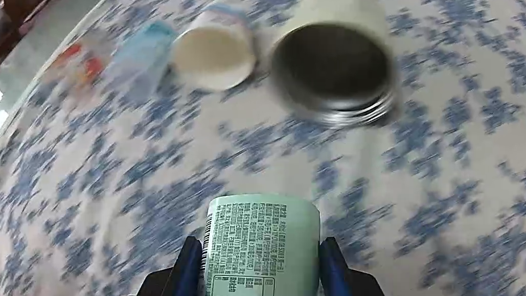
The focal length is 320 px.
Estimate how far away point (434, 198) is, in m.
0.187
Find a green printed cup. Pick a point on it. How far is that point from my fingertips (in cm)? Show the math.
Where the fingertips would meet: at (263, 255), depth ≈ 12.9 cm
Green printed cup: at (260, 253), depth ≈ 10.3 cm
Ahead = object depth − fingertip depth = 10.3 − 12.9 = -2.6 cm
Right of the fingertips ≈ -0.1 cm
Down from the fingertips ≈ -0.8 cm
Straight-line distance = √(ahead² + right² + down²) = √((-2.6)² + (-0.1)² + (-0.8)²) = 2.7 cm
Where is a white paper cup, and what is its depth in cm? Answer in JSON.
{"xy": [212, 55], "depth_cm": 26.5}
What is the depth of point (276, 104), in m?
0.262
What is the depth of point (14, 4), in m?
1.151
